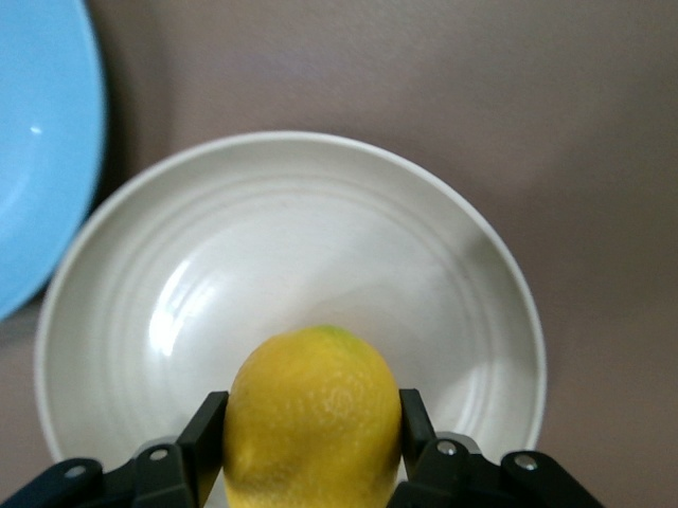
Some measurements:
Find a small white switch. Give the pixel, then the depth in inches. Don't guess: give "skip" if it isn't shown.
skip
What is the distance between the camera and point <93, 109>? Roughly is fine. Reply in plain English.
Looks like 6 inches.
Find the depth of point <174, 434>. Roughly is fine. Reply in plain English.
Looks like 7 inches.
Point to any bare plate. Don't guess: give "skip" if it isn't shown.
<318, 243>
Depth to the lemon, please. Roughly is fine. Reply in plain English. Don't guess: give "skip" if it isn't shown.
The lemon sits about 5 inches away.
